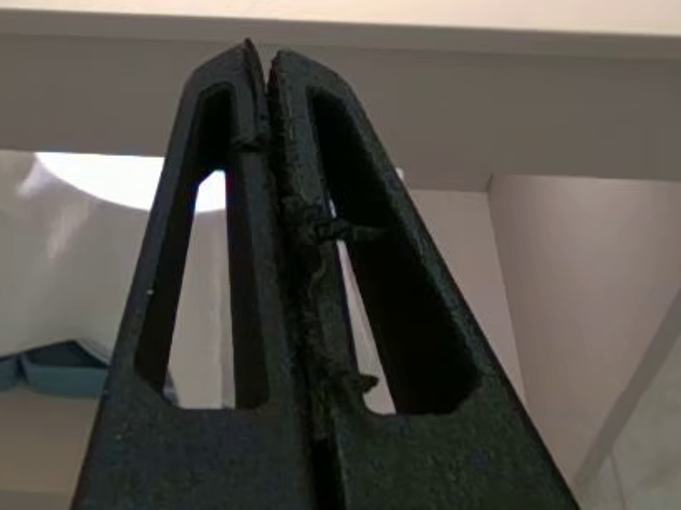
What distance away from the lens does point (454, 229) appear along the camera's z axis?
1.061 metres

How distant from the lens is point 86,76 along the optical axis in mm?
493

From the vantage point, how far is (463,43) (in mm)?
492

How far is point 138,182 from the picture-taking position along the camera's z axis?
0.716m

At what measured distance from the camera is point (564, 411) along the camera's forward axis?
0.854 m

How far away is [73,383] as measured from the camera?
87.9 centimetres

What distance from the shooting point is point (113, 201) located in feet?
2.342

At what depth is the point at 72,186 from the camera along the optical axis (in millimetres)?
717
